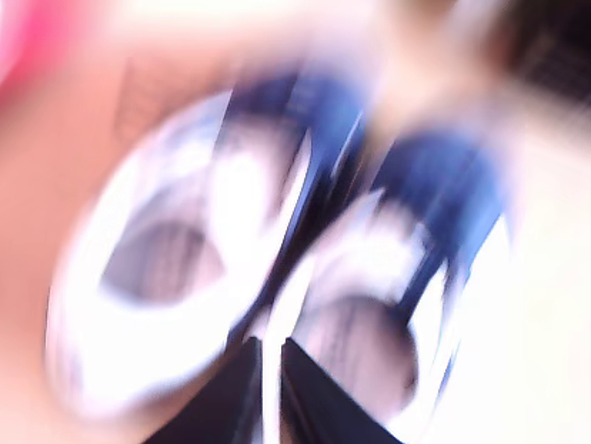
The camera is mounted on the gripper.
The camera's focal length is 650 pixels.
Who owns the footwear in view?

The photo can't tell me that.

So is the blurred blue shoes near (266, 261) further from the camera than 0.18 m, would you say? Yes or no?

Yes

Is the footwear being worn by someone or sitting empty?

It looks empty, with no feet visible in it.

Distance of pixel (401, 120) from the lens in meters?

About 0.448 m

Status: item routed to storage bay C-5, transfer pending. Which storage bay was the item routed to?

Bay C-5.

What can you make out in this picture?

I can see a pair of blurry blue and white shoes, dark gripper jaws at the bottom edge, and something pink in the top left corner.

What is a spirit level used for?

It is used to check whether a surface is perfectly horizontal or vertical.

Pixel (369, 36) vs pixel (183, 391), which is nearer the lens?

Pixel (183, 391)

